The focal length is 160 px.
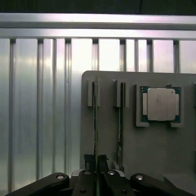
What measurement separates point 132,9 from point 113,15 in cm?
105.0

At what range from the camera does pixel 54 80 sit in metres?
0.228

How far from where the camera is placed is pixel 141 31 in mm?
240

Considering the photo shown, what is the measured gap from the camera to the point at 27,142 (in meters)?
0.219

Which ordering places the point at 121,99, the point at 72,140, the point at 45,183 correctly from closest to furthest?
1. the point at 45,183
2. the point at 121,99
3. the point at 72,140

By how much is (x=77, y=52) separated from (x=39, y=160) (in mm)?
163

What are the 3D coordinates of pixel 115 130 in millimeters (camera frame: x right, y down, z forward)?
(23, 44, 221)

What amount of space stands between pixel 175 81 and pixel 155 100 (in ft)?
0.159

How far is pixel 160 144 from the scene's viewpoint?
226mm

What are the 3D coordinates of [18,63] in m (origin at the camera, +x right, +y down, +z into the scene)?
(-0.113, -0.049, 0.223)

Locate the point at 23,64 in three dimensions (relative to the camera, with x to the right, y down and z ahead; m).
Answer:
(-0.106, -0.048, 0.223)

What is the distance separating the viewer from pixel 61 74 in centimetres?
22.8

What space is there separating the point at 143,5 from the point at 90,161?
4.157 feet

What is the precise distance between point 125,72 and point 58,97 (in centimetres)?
10.0

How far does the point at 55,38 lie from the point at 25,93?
9.1 centimetres

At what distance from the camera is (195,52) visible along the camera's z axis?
0.805 ft

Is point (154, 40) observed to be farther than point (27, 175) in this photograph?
Yes

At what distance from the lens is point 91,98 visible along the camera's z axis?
20.0 cm

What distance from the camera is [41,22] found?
22.6 centimetres

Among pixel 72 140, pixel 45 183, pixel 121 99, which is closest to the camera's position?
pixel 45 183

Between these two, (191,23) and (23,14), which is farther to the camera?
(191,23)

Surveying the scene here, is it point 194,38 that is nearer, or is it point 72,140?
point 72,140

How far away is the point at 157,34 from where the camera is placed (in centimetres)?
24.1
